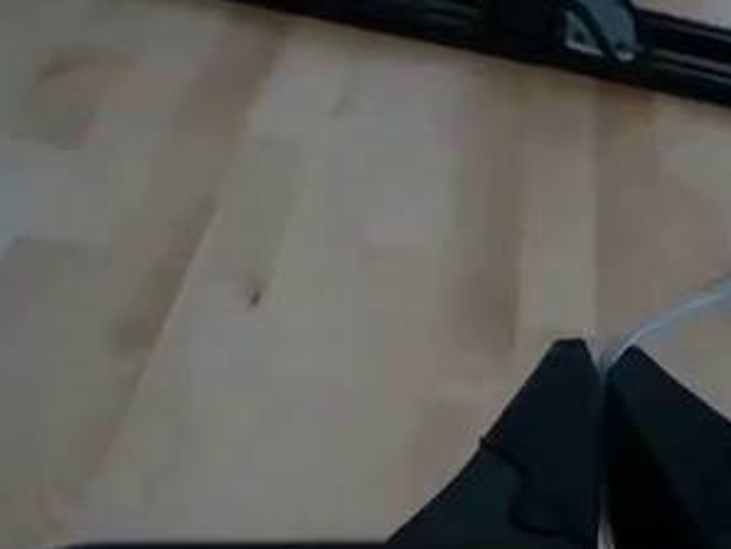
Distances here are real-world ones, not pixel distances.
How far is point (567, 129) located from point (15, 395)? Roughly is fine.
About 35 centimetres
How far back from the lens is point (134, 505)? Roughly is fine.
About 36 centimetres
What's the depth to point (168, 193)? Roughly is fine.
About 46 centimetres
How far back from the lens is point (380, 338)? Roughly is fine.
About 41 centimetres
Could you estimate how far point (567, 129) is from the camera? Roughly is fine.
About 52 centimetres
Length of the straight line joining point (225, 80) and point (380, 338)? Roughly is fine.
About 21 centimetres
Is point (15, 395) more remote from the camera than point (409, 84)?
No
